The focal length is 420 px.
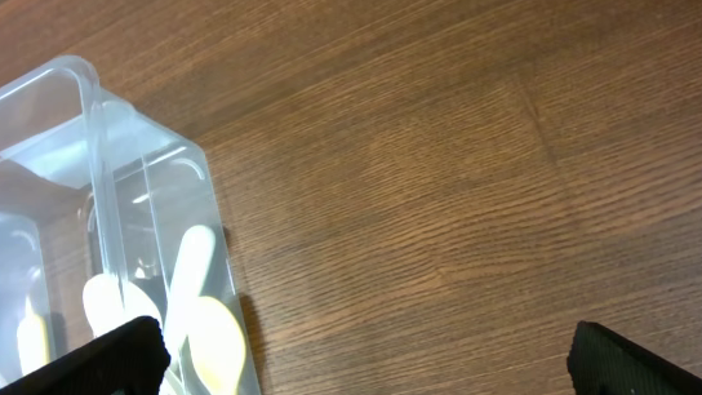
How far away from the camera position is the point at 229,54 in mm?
298

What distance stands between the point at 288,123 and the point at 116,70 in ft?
0.54

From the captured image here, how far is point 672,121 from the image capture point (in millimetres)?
201

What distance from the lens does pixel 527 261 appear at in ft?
0.69

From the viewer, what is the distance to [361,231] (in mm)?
241

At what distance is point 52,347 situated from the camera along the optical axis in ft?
0.95

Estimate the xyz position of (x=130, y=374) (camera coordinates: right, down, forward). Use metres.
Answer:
(-0.043, 0.035, 0.085)

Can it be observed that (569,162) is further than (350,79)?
No

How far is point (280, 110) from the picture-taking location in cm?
27.5

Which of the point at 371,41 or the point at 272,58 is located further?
the point at 272,58

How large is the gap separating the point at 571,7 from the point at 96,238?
0.34 m

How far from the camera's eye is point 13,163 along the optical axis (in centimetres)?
25.7

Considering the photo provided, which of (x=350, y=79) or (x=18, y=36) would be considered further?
(x=18, y=36)

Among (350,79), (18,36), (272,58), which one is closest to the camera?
(350,79)

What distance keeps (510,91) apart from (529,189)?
0.06 meters

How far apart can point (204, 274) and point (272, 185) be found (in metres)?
0.07

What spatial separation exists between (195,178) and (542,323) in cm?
22.4

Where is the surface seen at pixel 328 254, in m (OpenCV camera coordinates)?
(-0.013, 0.033, 0.244)

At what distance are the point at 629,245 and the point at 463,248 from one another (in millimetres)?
78

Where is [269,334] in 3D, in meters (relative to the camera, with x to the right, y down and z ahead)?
(-0.047, 0.079, 0.246)

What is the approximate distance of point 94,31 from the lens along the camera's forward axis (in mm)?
348

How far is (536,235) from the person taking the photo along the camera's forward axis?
21.1 centimetres

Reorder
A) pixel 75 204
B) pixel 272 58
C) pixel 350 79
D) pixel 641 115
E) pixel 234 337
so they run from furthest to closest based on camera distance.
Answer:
pixel 75 204, pixel 272 58, pixel 350 79, pixel 234 337, pixel 641 115
